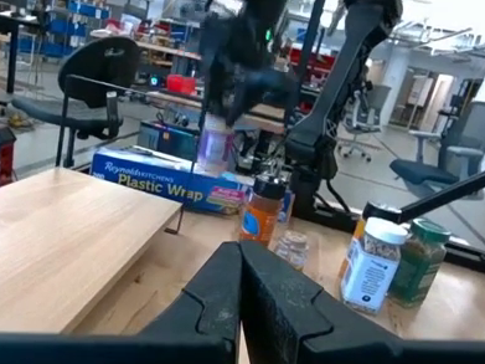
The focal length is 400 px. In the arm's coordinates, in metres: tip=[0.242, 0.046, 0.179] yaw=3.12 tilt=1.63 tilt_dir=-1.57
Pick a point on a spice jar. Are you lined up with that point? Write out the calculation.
Spice jar: at (375, 255)
Spot straight below the gripper: below the image
Error right in the image ≈ 0.212 m
Error up in the image ≈ 0.313 m
Image right, in the arm's axes = (cos(yaw), sin(yaw)) = (cos(3.12), sin(3.12)) = (-1.000, 0.022)
Image up, in the arm's axes = (-sin(yaw), cos(yaw)) = (-0.022, -1.000)
Move = error right × image right + error up × image up = 0.212 × (-1.000, 0.022) + 0.313 × (-0.022, -1.000) = (-0.219, -0.308) m
Goal = tip + move = (0.242, 0.046) + (-0.219, -0.308) = (0.023, -0.262) m
Length of the move = √((-0.219)² + (-0.308)²) = 0.378 m
Lined up (within 0.02 m)? 0.378 ≥ 0.02, so no
